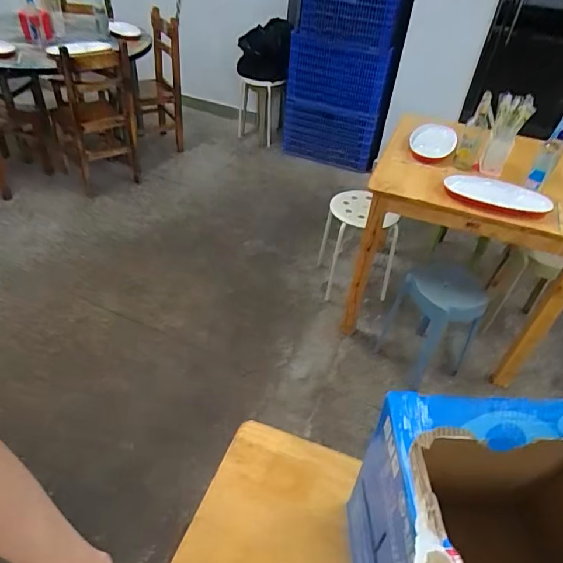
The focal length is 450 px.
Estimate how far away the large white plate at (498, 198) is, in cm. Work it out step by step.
Endpoints: (442, 181), (554, 208)
True size ~ 36.5 cm
Apparent size = sqrt((554 - 442)**2 + (208 - 181)**2) = 115 px
Depth = focal length * true size / apparent size = 450 * 36.5 / 115 = 142.8 cm
